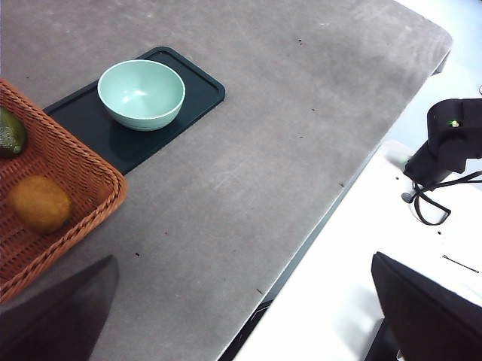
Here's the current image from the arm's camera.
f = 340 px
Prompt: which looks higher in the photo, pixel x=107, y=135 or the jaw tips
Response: Pixel x=107, y=135.

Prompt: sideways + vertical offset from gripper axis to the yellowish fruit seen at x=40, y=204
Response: Left 227 mm and down 85 mm.

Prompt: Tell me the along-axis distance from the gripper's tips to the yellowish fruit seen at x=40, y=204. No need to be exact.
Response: Roughly 239 mm.

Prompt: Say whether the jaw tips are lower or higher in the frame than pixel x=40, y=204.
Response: Lower.

